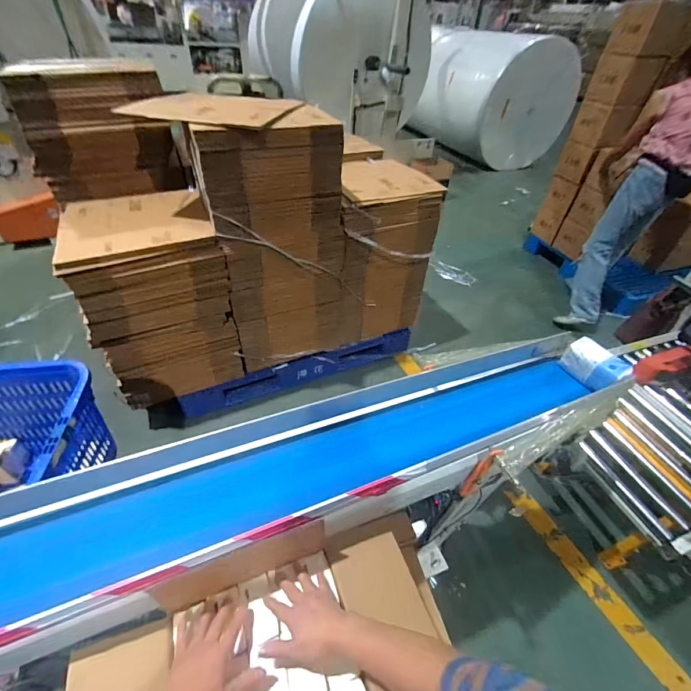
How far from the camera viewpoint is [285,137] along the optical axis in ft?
3.76

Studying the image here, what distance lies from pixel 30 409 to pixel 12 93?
1.12 m

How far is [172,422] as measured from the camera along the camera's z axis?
1684 millimetres

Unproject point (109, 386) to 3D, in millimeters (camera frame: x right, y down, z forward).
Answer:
(-1211, 210, 1802)

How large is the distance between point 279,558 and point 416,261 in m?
1.45

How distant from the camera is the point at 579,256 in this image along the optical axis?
7.536ft

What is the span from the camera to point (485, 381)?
90.1 centimetres

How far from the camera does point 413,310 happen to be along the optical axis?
1924mm

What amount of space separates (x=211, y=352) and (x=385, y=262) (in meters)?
0.91

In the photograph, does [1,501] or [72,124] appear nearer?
[1,501]

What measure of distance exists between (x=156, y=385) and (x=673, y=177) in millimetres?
2634

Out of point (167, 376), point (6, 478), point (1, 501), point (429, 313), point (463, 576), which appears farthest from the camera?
point (429, 313)

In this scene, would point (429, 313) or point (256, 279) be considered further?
point (429, 313)

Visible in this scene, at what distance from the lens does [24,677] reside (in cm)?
98.4

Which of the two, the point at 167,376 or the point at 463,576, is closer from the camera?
the point at 463,576

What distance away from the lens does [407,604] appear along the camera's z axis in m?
0.58

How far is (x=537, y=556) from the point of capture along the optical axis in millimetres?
1345

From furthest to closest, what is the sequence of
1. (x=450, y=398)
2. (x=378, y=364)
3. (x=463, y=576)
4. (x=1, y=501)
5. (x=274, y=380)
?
(x=378, y=364)
(x=274, y=380)
(x=463, y=576)
(x=450, y=398)
(x=1, y=501)

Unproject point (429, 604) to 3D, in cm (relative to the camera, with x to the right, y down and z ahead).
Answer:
(18.7, 57.7, 78.4)

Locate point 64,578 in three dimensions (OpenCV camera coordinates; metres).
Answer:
(-0.440, 0.365, 0.550)

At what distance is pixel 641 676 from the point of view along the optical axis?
113.8 cm

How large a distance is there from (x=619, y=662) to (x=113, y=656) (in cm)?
153.5

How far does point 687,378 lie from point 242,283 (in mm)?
1781
